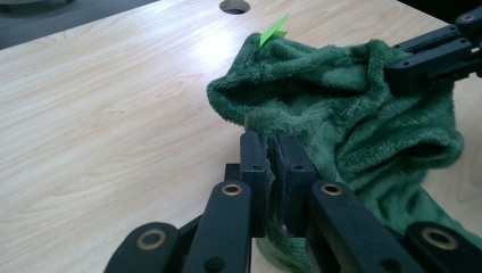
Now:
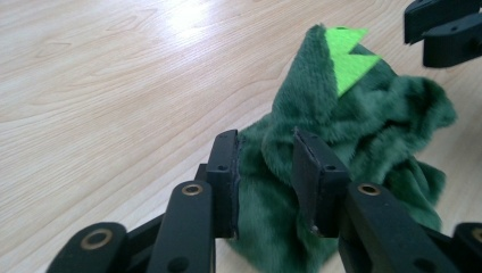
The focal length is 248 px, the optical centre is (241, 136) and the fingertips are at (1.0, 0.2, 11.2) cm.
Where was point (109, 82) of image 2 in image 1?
[158, 152]
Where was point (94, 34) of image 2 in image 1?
[145, 102]
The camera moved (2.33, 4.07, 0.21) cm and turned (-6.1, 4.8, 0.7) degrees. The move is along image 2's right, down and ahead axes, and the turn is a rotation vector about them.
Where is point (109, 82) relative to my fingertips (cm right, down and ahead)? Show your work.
Same point in image 1: (158, 152)
Lens distortion: small
Without the rotation = (158, 152) rotated by (6.1, -4.8, -0.7) degrees = (134, 127)
Parallax in y = 127 - 82 = 45 px
Pixels from centre = 127 - 136 = -9 px
Depth = (focal length * move down - pixels from centre * move ahead) / parallax = (248 * 4.07 - (-9) * 0.21) / 45 = (1009.36 - (-1.89)) / 45 = 1011.25 / 45 = 22.5 cm
Right of the camera = (x - centre x) * depth / focal length = (109 - 241) * 22.5 / 248 = -12.0 cm
Down from the camera = (y - centre y) * depth / focal length = (82 - 136) * 22.5 / 248 = -4.9 cm
From the fingertips = (right, down, depth) - fingertips = (-12.0, -4.9, 22.5) - (1.0, 0.2, 11.2) = (-13.0, -5.1, 11.3) cm
If I closed now, would that point be between the fingertips? no
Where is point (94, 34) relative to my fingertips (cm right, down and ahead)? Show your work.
Same point in image 1: (145, 102)
Lens distortion: small
Without the rotation = (145, 102) rotated by (6.1, -4.8, -0.7) degrees = (117, 74)
Parallax in y = 74 - 34 = 40 px
Pixels from centre = 74 - 136 = -62 px
Depth = (focal length * move down - pixels from centre * move ahead) / parallax = (248 * 4.07 - (-62) * 0.21) / 40 = (1009.36 - (-13.02)) / 40 = 1022.38 / 40 = 25.6 cm
Right of the camera = (x - centre x) * depth / focal length = (94 - 241) * 25.6 / 248 = -15.2 cm
Down from the camera = (y - centre y) * depth / focal length = (34 - 136) * 25.6 / 248 = -10.5 cm
From the fingertips = (right, down, depth) - fingertips = (-15.2, -10.5, 25.6) - (1.0, 0.2, 11.2) = (-16.2, -10.7, 14.4) cm
If I closed now, would that point be between the fingertips? no
